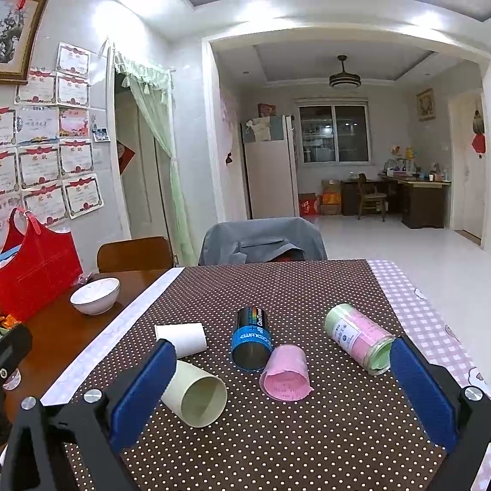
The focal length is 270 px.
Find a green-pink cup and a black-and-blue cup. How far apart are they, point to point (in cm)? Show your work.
Green-pink cup: at (359, 341), depth ≈ 37.4 cm
Black-and-blue cup: at (250, 341), depth ≈ 39.0 cm
Gap across the image ≈ 16.5 cm
Depth gap = 39.0 - 37.4 = 1.6 cm
Straight-line distance = sqrt(gap across the image^2 + depth gap^2) = sqrt(16.5^2 + 1.6^2) = 16.6 cm
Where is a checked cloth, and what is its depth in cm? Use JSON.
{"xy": [422, 308], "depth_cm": 52.0}
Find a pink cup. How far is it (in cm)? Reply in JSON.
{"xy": [285, 374], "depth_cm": 34.6}
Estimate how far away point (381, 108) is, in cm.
433.3
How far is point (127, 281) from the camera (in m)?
0.811
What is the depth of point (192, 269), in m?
0.855
